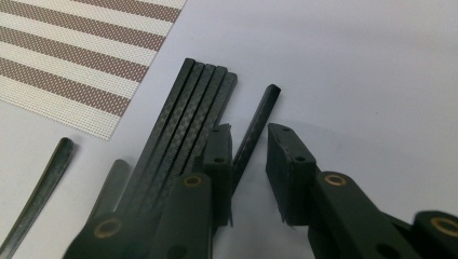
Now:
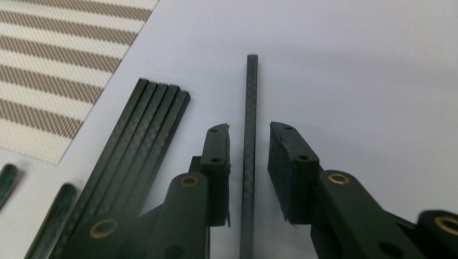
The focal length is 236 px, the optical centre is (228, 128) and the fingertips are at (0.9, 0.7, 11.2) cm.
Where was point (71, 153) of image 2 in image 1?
[121, 131]
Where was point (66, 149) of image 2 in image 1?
[115, 126]
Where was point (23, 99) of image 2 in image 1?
[71, 75]
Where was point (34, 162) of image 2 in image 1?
[86, 137]
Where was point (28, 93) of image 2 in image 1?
[76, 68]
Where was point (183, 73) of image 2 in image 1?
[229, 54]
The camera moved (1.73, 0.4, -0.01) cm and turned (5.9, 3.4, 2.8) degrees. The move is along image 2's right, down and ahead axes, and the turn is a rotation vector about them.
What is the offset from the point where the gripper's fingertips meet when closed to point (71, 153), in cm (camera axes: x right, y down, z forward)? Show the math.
In image 1: (121, 131)
Lens distortion: small
With the camera's turn undone = (121, 131) rotated by (-5.9, -3.4, -2.8) degrees = (104, 162)
Shift in x = 104 − 71 = 33 px
Pixels from centre = 104 − 228 = -124 px
Depth = (focal length × move right − pixels from centre × move ahead) ÷ shift = (236 × 1.73 − (-124) × (-0.01)) ÷ 33 = (408.28 − 1.24) ÷ 33 = 407.04 ÷ 33 = 12.3 cm
Right of the camera = (x − centre x) × depth ÷ focal length = (71 − 228) × 12.3 ÷ 236 = -8.2 cm
Down from the camera = (y − centre y) × depth ÷ focal length = (153 − 128) × 12.3 ÷ 236 = 1.3 cm
From the fingertips = (right, down, depth) − fingertips = (-8.2, 1.3, 12.3) − (0.9, 0.7, 11.2) = (-9.1, 0.6, 1.1) cm
Between the fingers? no
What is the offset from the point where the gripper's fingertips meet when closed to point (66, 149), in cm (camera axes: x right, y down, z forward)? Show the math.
In image 1: (115, 126)
Lens distortion: small
With the camera's turn undone = (115, 126) rotated by (-5.9, -3.4, -2.8) degrees = (97, 157)
Shift in x = 97 − 66 = 31 px
Pixels from centre = 97 − 228 = -131 px
Depth = (focal length × move right − pixels from centre × move ahead) ÷ shift = (236 × 1.73 − (-131) × (-0.01)) ÷ 31 = (408.28 − 1.31) ÷ 31 = 406.97 ÷ 31 = 13.1 cm
Right of the camera = (x − centre x) × depth ÷ focal length = (66 − 228) × 13.1 ÷ 236 = -9.0 cm
Down from the camera = (y − centre y) × depth ÷ focal length = (149 − 128) × 13.1 ÷ 236 = 1.2 cm
From the fingertips = (right, down, depth) − fingertips = (-9.0, 1.2, 13.1) − (0.9, 0.7, 11.2) = (-9.9, 0.5, 1.9) cm
Between the fingers? no
